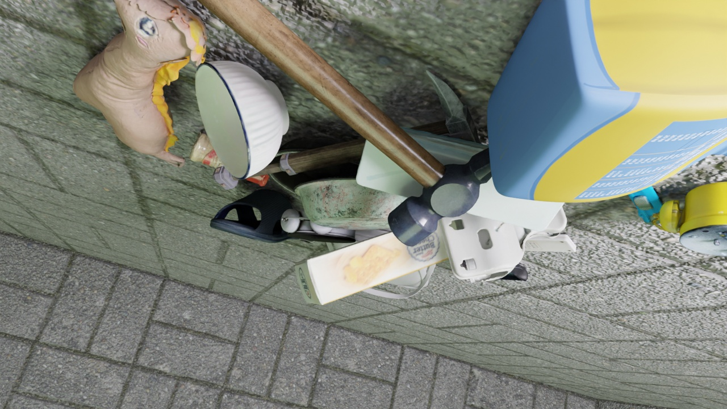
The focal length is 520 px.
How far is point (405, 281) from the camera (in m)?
0.83
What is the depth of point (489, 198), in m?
0.47
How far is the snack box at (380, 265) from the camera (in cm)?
67.5
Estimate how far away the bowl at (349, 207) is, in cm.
60.9
